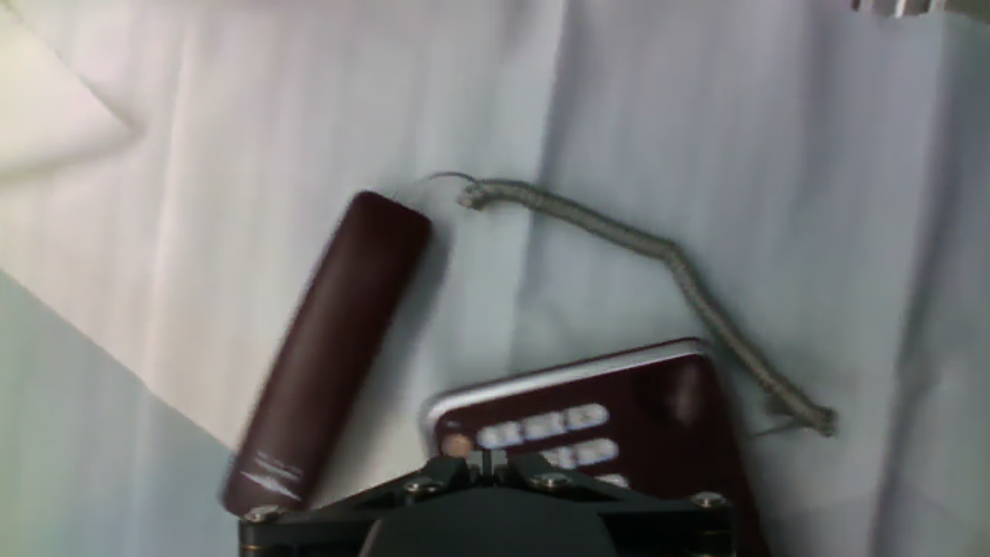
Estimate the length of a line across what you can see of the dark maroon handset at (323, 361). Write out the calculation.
Real size: about 4.4 cm
Edges: (284, 344), (362, 379)
Size in pixels = sqrt((362 - 284)^2 + (379 - 344)^2) = 85 px
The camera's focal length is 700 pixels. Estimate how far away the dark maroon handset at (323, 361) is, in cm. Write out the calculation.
Depth = focal length * real size / size in pixels = 700 * 4.4 / 85 = 36.2 cm
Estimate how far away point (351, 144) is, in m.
0.39
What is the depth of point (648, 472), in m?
0.36
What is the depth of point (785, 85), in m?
0.39
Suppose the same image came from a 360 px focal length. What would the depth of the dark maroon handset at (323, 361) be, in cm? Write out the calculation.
Depth = focal length * real size / size in pixels = 360 * 4.4 / 85 = 18.6 cm
